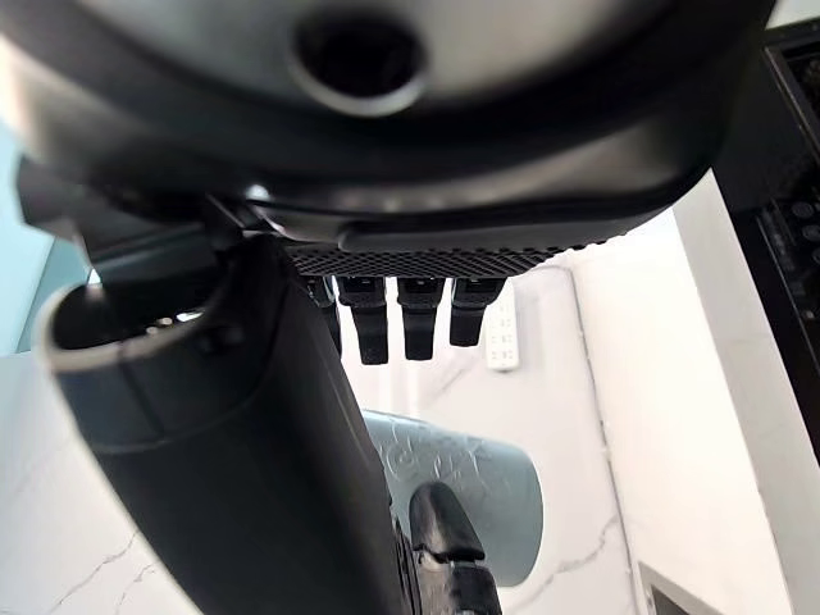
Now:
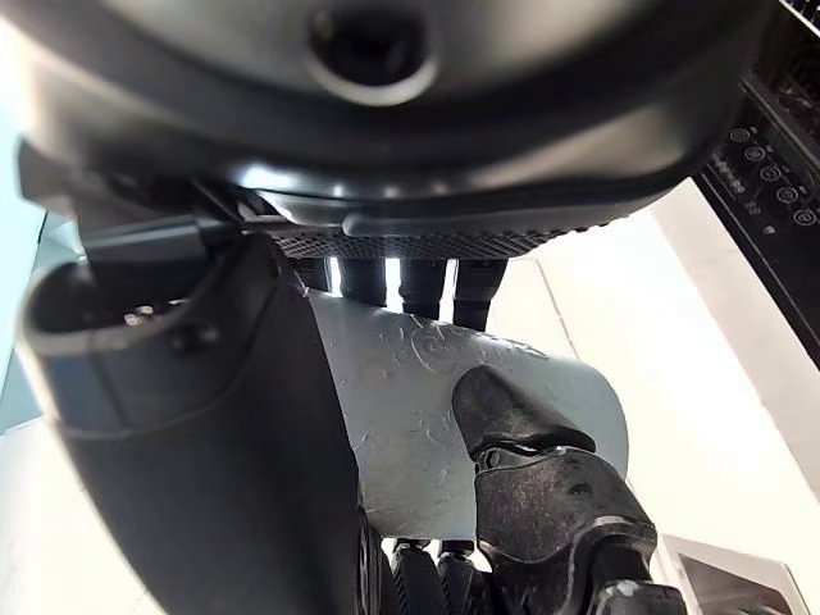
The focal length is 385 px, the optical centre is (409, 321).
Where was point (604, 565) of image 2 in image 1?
out of view
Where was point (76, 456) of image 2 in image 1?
on the gripper
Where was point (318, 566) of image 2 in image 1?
on the gripper
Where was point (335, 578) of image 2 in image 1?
on the gripper
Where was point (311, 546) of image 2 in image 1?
on the gripper
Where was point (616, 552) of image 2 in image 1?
out of view
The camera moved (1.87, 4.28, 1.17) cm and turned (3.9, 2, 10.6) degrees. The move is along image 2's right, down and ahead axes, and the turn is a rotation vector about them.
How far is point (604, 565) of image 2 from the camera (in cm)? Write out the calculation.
In image 1: out of view, so can't triangulate
Estimated depth ≈ 6.8 cm
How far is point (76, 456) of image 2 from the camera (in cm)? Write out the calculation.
In image 1: it moves with the camera, so can't triangulate
Estimated depth ≈ 4.4 cm
